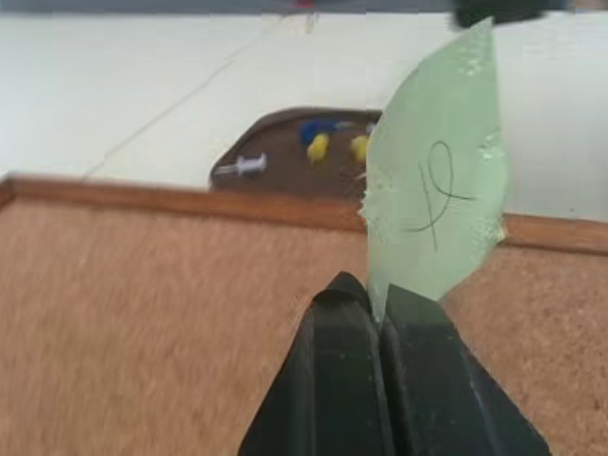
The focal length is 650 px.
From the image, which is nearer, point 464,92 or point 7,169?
point 464,92

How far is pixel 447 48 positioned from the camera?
116mm

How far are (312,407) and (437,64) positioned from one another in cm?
7.4

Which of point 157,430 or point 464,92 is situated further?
point 157,430

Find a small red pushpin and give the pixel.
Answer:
[304, 4]

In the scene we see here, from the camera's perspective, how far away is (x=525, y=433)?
0.212 feet

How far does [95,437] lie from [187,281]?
2.70 inches

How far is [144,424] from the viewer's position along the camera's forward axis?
0.174 meters

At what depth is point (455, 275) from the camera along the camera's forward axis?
11.2 cm

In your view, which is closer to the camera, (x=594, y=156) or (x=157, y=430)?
(x=157, y=430)

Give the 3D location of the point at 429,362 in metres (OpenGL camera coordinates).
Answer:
(0.014, -0.015, -0.072)

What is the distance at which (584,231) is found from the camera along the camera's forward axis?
0.221 meters

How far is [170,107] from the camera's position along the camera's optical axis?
0.397 m

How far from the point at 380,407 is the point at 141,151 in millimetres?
296

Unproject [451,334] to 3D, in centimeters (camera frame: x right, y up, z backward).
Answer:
(1.8, -1.3, -7.8)

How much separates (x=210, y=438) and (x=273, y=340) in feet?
0.129

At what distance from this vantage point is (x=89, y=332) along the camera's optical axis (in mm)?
209

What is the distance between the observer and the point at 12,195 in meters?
0.296
